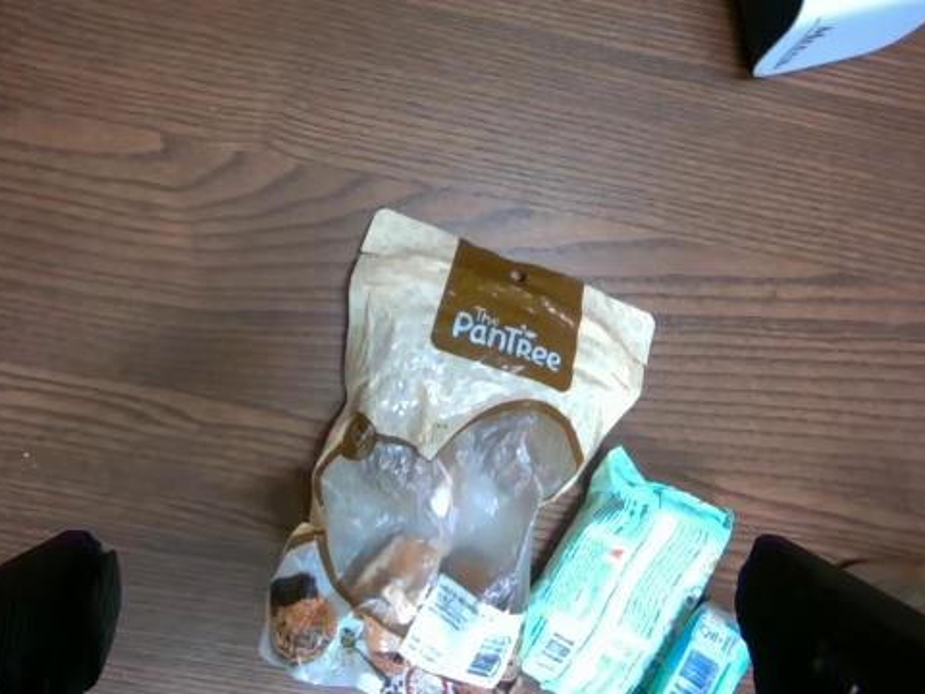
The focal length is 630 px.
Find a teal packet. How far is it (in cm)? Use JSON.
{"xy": [644, 542], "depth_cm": 30.0}
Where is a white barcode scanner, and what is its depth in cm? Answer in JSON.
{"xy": [802, 31], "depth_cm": 28.7}
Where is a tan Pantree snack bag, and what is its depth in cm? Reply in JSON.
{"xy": [498, 353], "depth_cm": 28.5}
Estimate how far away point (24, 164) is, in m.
0.298
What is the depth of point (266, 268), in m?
0.309
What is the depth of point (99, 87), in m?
0.301
